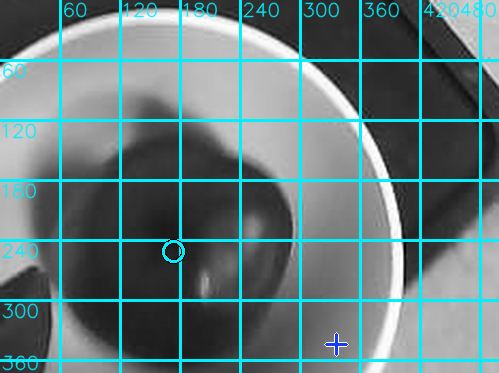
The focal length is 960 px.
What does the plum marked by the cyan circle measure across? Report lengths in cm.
6.0
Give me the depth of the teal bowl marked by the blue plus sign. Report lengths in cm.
25.7
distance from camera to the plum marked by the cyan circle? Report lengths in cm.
24.0
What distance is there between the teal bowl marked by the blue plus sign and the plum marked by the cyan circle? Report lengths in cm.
5.2
